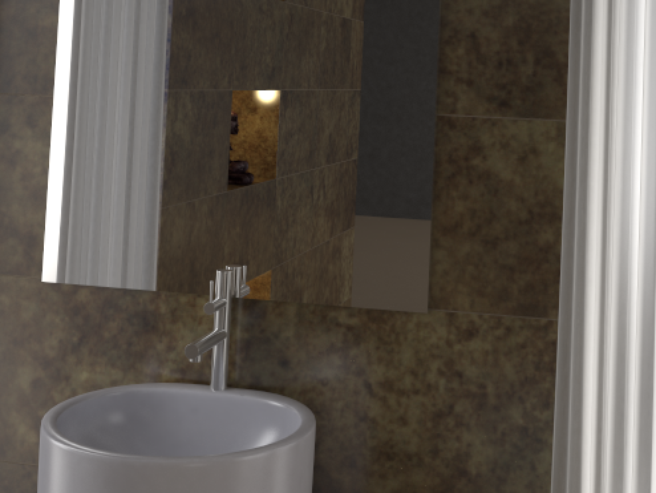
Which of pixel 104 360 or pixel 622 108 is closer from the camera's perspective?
pixel 622 108

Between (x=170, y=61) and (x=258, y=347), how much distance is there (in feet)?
1.87

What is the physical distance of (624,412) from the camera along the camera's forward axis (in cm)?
207

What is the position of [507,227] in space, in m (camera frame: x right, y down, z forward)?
(0.33, -0.03, 2.12)

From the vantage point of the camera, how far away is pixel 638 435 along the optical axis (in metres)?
2.07

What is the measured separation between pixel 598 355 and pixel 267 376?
62 cm

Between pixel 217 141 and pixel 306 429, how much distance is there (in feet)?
1.86

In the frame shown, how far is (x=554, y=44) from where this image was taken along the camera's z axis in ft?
6.74

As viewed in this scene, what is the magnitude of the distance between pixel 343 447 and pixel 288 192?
477mm

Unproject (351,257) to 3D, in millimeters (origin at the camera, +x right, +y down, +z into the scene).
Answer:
(44, 17, 2194)

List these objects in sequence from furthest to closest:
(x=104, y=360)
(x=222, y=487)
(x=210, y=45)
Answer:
(x=104, y=360) → (x=210, y=45) → (x=222, y=487)

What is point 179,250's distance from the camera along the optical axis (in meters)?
2.28

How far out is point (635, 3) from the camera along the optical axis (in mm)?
1986

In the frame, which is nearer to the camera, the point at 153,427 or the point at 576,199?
the point at 576,199

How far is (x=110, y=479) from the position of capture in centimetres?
188

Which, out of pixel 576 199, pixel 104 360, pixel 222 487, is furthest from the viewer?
pixel 104 360

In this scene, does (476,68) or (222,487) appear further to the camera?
(476,68)

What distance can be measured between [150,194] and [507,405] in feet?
2.56

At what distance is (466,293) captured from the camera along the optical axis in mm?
2157

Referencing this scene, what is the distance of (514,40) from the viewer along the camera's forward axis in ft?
6.80

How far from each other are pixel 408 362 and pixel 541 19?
2.22ft

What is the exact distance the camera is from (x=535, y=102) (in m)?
2.08

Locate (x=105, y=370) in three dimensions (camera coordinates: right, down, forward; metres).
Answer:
(-0.43, 0.23, 2.35)
